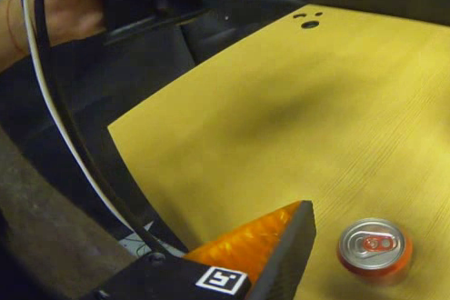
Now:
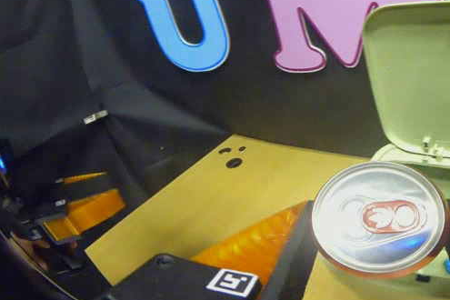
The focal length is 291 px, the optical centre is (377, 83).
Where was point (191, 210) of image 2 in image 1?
[250, 68]
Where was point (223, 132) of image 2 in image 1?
[297, 1]
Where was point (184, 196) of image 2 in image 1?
[245, 56]
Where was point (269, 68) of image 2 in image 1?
out of view
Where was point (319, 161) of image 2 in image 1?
[402, 29]
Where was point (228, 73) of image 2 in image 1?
out of view
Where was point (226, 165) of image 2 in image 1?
[301, 26]
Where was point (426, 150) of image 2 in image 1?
out of view
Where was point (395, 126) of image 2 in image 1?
out of view
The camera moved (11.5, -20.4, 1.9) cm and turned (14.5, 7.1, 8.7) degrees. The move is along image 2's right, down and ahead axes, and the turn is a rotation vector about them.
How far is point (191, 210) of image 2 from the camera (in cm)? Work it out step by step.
Same point in image 1: (250, 68)
Lens distortion: too large to triangulate
Estimated depth: about 55.7 cm
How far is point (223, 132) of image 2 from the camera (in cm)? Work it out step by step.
Same point in image 1: (297, 1)
Lens distortion: too large to triangulate
Estimated depth: about 88.0 cm
